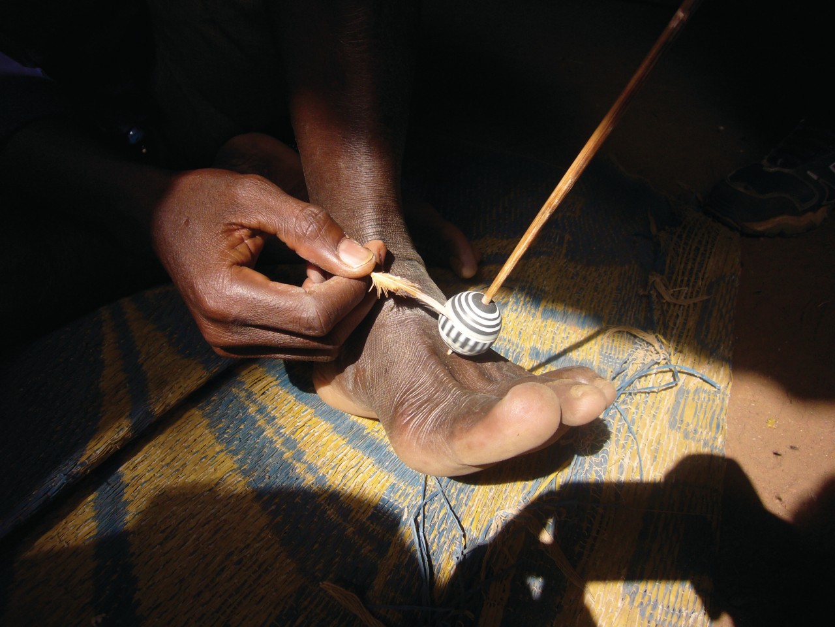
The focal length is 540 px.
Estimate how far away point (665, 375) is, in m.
0.442
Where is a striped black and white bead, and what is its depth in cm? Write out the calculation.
Pixel: (470, 324)
Endpoints: (455, 351), (483, 294)
Size in the image = sqrt((483 - 455)^2 + (351 - 294)^2) = 64 px
True size: about 4.0 cm
Distance from the camera = focal length * true size / size in the image = 540 * 4.0 / 64 = 33.8 cm
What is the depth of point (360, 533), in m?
0.349
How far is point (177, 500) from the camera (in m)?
0.346
